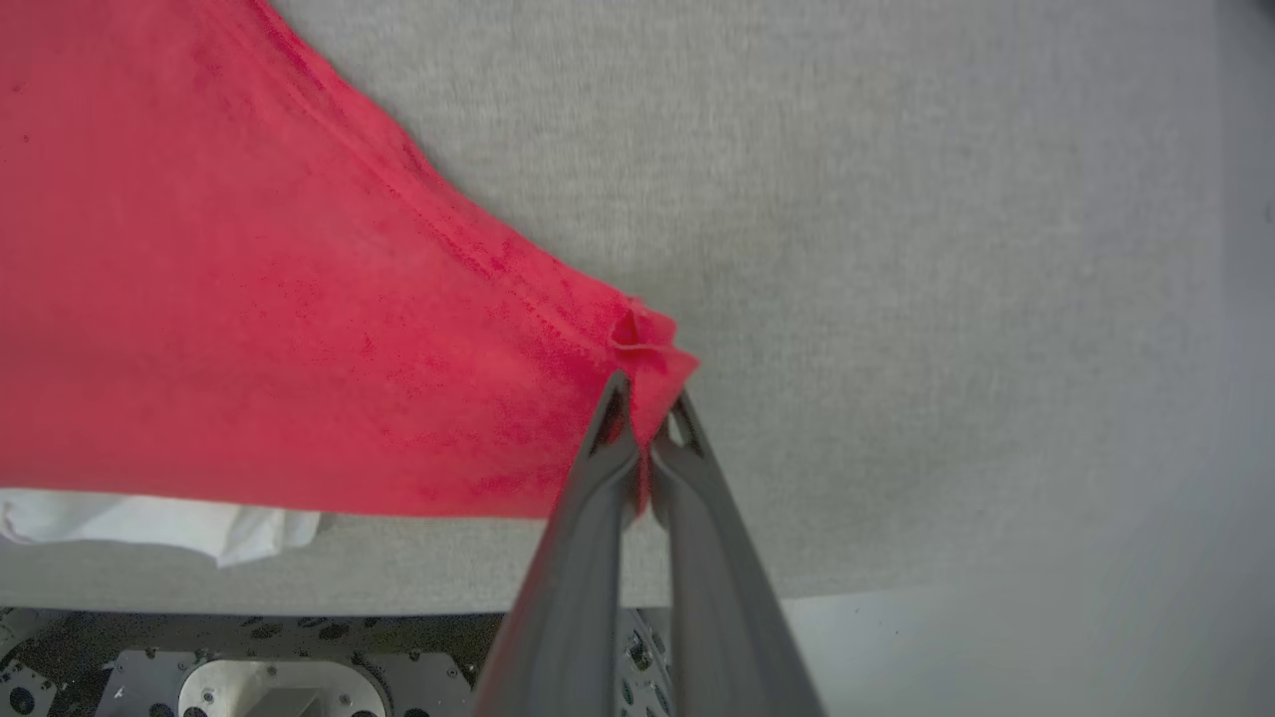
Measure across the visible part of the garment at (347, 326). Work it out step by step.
True size: about 12.7 cm
Endpoints: (347, 85), (347, 511)
Size in pixels = 511 - 85 = 426 px
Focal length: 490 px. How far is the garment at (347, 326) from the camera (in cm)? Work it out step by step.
Depth = focal length * true size / size in pixels = 490 * 12.7 / 426 = 14.6 cm
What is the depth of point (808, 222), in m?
0.151
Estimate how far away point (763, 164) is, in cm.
14.9
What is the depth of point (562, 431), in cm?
14.2
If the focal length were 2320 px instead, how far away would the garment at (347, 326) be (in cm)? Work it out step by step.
Depth = focal length * true size / size in pixels = 2320 * 12.7 / 426 = 69.2 cm
